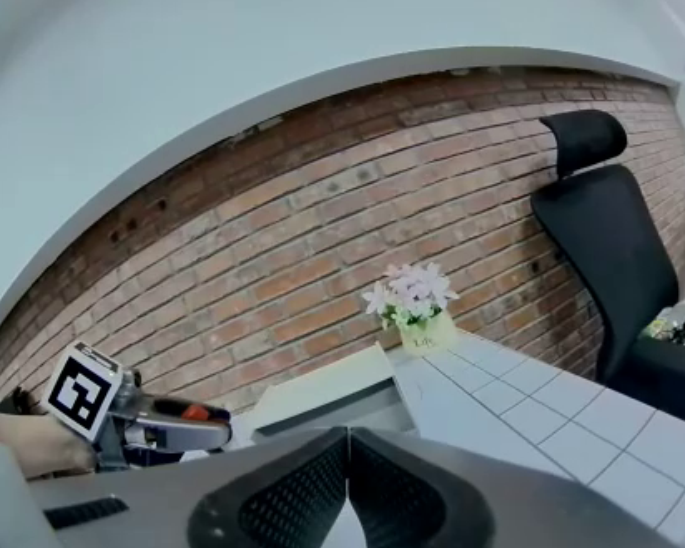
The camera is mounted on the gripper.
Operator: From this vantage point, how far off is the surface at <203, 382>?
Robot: 60.1 centimetres
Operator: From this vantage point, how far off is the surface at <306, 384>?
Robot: 41.9 centimetres
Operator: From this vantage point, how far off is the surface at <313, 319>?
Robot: 61.7 centimetres
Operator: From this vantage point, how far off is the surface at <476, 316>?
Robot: 62.9 centimetres
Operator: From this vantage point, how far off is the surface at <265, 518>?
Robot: 4.9 centimetres
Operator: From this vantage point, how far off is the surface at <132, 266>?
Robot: 60.9 centimetres
